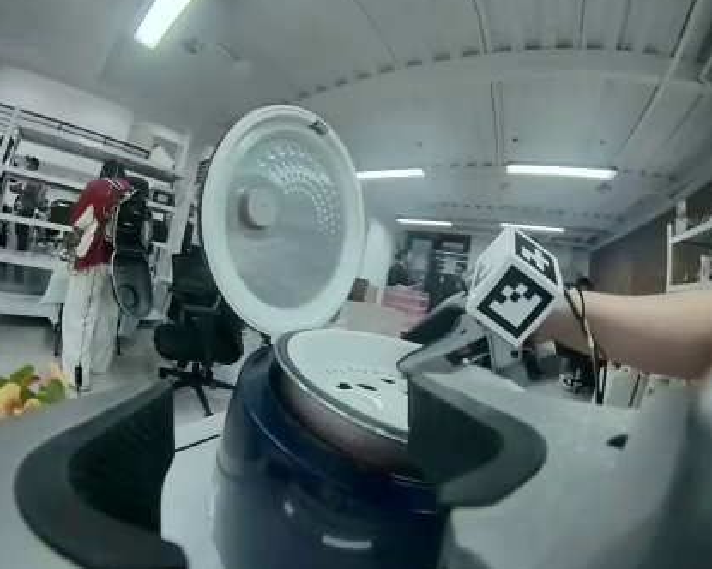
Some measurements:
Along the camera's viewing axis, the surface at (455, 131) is 2.8 metres out.
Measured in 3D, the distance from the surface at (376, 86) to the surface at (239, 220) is 2.7 metres.
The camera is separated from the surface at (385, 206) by 5.3 metres.
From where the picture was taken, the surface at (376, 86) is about 2.2 metres away.
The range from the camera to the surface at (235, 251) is 0.2 metres.
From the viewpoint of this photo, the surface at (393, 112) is 2.6 metres away.
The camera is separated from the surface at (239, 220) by 0.2 metres.
